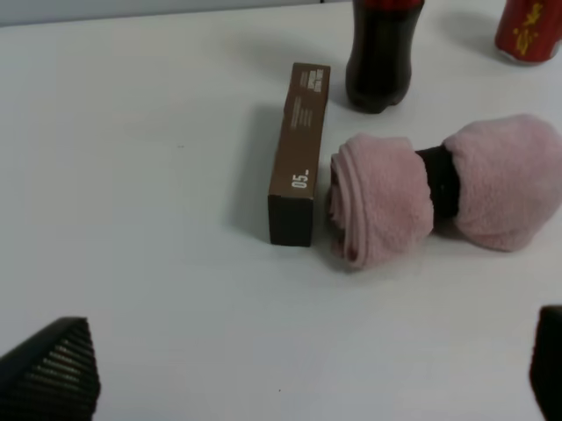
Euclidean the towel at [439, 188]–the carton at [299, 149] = 11 cm.
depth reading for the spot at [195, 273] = 41 cm.
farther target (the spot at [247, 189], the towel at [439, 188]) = The spot at [247, 189].
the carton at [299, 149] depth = 40 cm.
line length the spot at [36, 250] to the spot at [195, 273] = 13 cm.
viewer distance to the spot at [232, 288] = 40 cm.
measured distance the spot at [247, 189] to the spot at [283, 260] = 8 cm.
